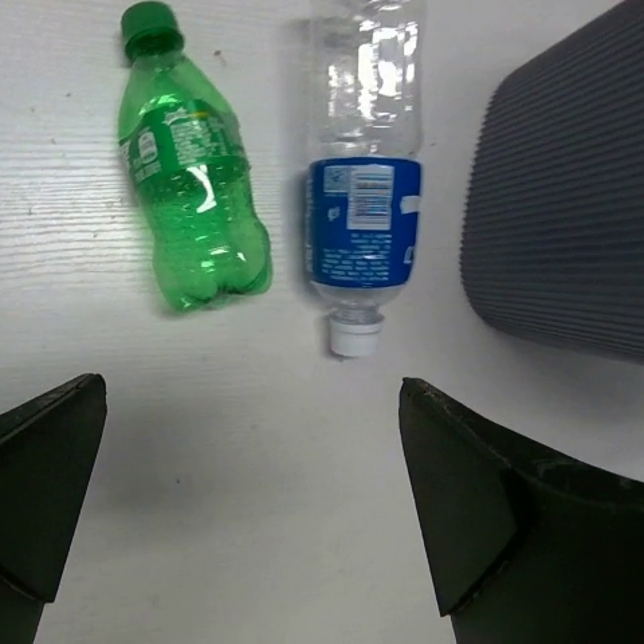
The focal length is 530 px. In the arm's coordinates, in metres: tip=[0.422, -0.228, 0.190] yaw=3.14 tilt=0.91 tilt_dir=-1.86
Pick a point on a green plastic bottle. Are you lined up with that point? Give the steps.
Green plastic bottle: at (179, 130)
Spot straight below the gripper: (164, 348)
Gap right in the image ~ -0.001 m
Gap up in the image ~ 0.107 m
Image right, in the arm's axes = (cos(yaw), sin(yaw)) = (cos(3.14), sin(3.14)) = (-1.000, 0.002)
Image up, in the arm's axes = (-sin(yaw), cos(yaw)) = (-0.002, -1.000)
Move = gap right * image right + gap up * image up = -0.001 * (-1.000, 0.002) + 0.107 * (-0.002, -1.000) = (0.001, -0.107) m
New position = tip + move = (0.422, -0.228) + (0.001, -0.107) = (0.423, -0.335) m
Length of the move = sqrt(0.001**2 + (-0.107)**2) = 0.107 m
Lined up (within 0.02 m)? 0.107 >= 0.02, so no
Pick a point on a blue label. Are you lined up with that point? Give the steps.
Blue label: at (364, 197)
Spot straight below the gripper: (164, 348)
Gap right in the image ~ 0.096 m
Gap up in the image ~ 0.081 m
Image right, in the arm's axes = (cos(yaw), sin(yaw)) = (cos(3.14), sin(3.14)) = (-1.000, 0.002)
Image up, in the arm's axes = (-sin(yaw), cos(yaw)) = (-0.002, -1.000)
Move = gap right * image right + gap up * image up = 0.096 * (-1.000, 0.002) + 0.081 * (-0.002, -1.000) = (-0.096, -0.081) m
New position = tip + move = (0.422, -0.228) + (-0.096, -0.081) = (0.326, -0.309) m
Length of the move = sqrt((-0.096)**2 + (-0.081)**2) = 0.126 m
Lined up (within 0.02 m)? 0.126 >= 0.02, so no
